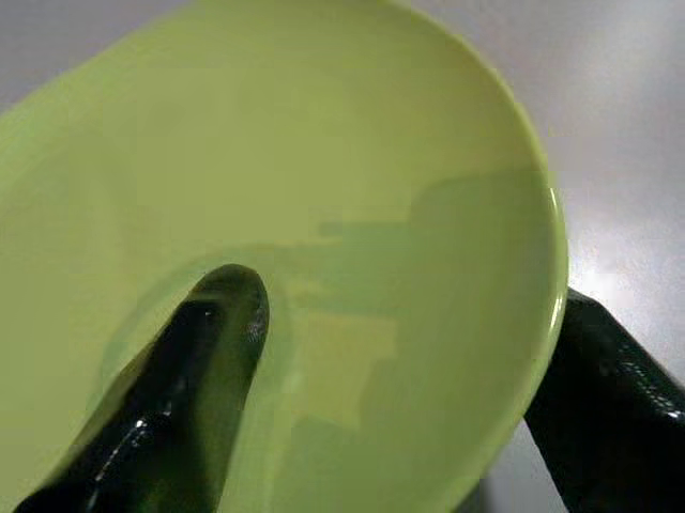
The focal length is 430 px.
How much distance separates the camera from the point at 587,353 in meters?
0.07

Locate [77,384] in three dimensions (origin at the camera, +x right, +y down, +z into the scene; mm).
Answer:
(-72, 36, 117)

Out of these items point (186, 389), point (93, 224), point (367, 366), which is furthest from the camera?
point (93, 224)

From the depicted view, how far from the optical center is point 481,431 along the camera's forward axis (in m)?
0.07

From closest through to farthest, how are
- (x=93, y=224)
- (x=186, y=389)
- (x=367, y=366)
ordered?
1. (x=186, y=389)
2. (x=367, y=366)
3. (x=93, y=224)

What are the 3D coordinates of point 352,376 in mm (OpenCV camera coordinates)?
(2, 28, 97)

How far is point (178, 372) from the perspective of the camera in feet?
0.21

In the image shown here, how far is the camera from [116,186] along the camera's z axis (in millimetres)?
146

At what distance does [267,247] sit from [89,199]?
0.223 feet

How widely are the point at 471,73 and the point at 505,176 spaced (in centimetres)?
2.9

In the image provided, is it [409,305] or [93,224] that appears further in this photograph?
[93,224]

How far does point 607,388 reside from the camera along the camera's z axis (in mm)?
63

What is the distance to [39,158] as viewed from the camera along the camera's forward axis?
0.497ft

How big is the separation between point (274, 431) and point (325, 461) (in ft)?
0.05

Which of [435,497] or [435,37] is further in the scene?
[435,37]

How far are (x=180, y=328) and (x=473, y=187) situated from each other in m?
0.07

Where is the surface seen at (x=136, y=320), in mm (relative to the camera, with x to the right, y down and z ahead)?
(-61, 20, 127)

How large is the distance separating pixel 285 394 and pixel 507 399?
0.173 feet

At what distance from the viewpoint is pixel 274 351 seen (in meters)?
0.11

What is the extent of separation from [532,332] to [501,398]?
0.01 meters

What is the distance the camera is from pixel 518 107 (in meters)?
0.09

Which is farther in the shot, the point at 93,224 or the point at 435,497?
the point at 93,224

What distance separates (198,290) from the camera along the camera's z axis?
0.08 metres
